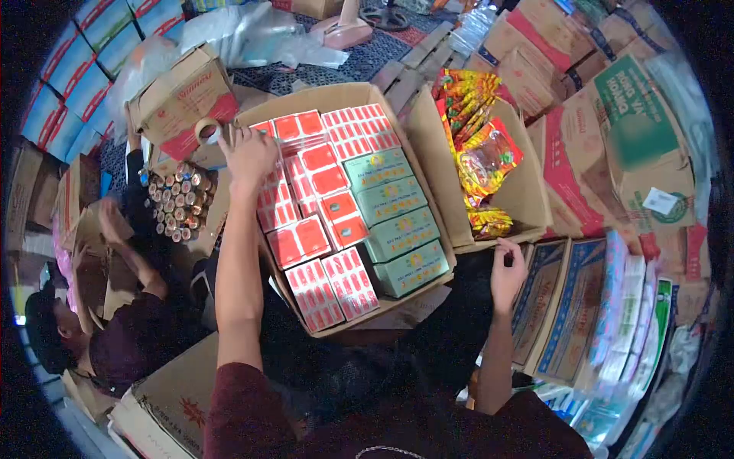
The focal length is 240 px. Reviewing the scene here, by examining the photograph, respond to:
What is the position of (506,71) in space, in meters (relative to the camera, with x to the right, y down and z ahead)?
(0.625, -0.715, 0.739)

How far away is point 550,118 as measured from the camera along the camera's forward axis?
0.587m

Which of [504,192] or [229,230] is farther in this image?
[504,192]

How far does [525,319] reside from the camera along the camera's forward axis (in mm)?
662

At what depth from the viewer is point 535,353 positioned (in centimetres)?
55.9

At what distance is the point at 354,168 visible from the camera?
1.582ft

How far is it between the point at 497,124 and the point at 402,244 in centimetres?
43.3

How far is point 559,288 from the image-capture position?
61.0cm

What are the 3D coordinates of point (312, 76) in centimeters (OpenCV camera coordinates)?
(-28.1, -79.1, 99.7)

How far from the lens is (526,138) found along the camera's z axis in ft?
1.750

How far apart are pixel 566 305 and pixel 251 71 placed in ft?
5.697

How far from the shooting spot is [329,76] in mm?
1012

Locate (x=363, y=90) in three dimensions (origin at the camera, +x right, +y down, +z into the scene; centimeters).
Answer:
(-0.9, -34.6, 51.0)

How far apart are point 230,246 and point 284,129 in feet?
0.998

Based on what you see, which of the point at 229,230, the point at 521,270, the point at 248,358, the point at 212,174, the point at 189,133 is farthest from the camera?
the point at 212,174

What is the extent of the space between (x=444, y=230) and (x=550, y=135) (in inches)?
21.93

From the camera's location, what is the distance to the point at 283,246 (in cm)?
43.6

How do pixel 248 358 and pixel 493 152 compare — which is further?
pixel 493 152

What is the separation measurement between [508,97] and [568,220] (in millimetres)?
558

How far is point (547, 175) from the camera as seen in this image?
0.536 metres

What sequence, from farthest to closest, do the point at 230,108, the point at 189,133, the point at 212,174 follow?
the point at 212,174 → the point at 230,108 → the point at 189,133

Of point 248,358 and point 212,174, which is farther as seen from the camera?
point 212,174

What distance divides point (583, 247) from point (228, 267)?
103.9cm
